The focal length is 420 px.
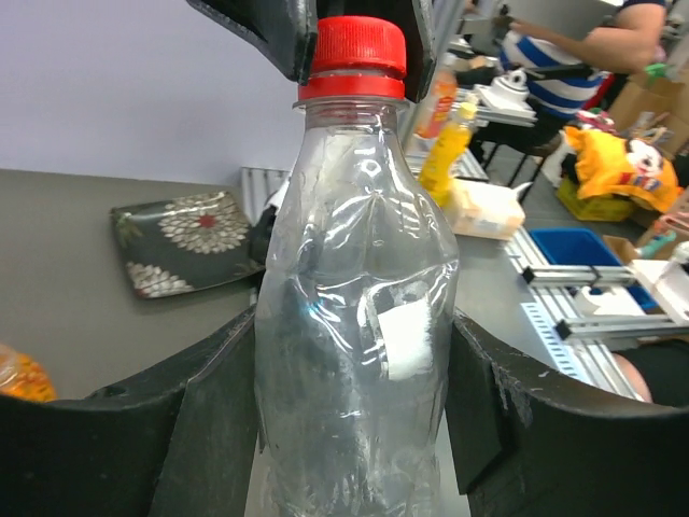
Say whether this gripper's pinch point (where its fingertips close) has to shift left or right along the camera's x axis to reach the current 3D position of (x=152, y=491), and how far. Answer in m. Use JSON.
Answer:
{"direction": "left", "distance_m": 0.033}

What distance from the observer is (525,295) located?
2.521 ft

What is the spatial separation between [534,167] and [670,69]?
6.790 feet

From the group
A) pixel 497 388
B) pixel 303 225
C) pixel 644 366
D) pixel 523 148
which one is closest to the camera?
pixel 497 388

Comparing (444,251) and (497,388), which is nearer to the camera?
(497,388)

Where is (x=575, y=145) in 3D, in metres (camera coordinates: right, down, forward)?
(1.380, -0.693, 2.555)

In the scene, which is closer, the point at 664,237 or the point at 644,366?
the point at 644,366

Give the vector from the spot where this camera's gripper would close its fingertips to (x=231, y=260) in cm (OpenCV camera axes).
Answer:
(-18.0, -1.8, 48.9)

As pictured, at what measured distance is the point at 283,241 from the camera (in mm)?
106

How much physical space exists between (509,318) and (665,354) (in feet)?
1.03

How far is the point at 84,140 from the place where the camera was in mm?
691

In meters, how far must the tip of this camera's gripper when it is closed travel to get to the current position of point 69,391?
0.46

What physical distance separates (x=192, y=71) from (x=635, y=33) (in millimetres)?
1151

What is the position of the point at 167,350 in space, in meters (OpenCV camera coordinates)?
(-0.227, 0.114, 0.521)

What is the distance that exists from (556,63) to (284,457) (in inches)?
58.19

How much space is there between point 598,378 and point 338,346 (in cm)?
71.7

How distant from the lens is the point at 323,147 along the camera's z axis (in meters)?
0.11

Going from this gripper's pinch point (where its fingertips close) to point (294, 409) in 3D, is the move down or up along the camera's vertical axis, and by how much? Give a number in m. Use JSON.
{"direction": "down", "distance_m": 0.019}

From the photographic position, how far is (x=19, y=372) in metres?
0.37

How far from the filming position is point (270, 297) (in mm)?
106

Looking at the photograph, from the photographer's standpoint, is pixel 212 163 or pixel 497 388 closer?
pixel 497 388

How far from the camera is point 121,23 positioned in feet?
1.93

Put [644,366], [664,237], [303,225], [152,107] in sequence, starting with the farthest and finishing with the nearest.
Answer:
1. [664,237]
2. [644,366]
3. [152,107]
4. [303,225]

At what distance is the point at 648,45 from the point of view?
1113 mm

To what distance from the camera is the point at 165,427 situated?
0.227 ft

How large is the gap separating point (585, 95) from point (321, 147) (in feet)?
4.91

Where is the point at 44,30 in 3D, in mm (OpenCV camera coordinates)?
(-423, -316, 577)
